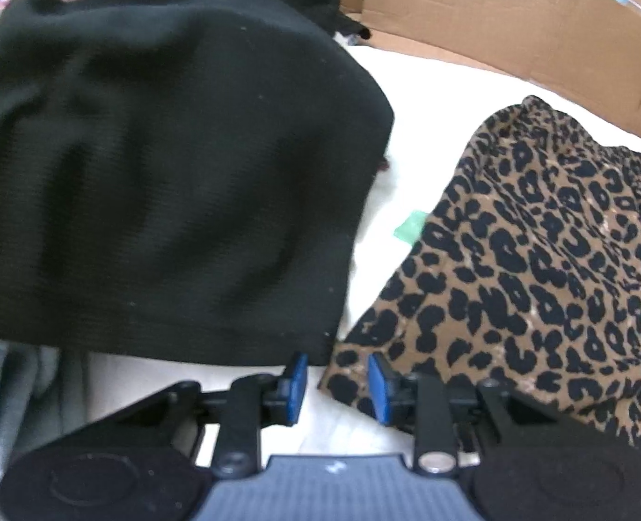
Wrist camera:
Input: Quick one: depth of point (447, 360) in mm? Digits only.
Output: 170
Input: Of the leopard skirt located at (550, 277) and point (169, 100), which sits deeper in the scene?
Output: leopard skirt located at (550, 277)
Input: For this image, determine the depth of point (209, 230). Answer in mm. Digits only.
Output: 153
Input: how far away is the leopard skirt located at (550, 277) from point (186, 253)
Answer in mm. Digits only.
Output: 214
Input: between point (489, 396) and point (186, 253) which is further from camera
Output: point (186, 253)
